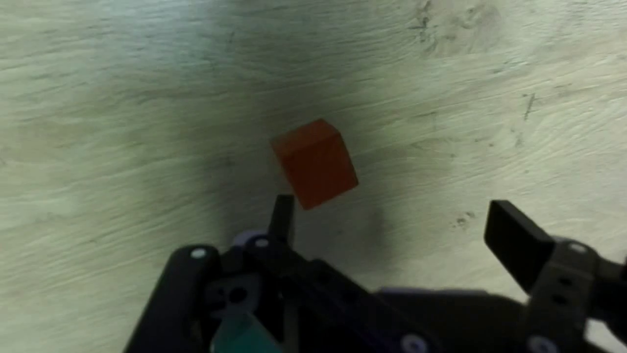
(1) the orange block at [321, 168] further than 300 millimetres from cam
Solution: No.
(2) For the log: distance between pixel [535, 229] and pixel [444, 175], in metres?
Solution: The distance is about 0.164 metres.
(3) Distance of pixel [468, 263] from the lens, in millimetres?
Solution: Estimated at 332 millimetres.
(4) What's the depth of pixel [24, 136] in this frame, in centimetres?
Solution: The depth is 20.0 centimetres.
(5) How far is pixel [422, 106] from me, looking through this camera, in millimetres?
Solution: 263 millimetres, roughly.
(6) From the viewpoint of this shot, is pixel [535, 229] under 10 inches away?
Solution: Yes.
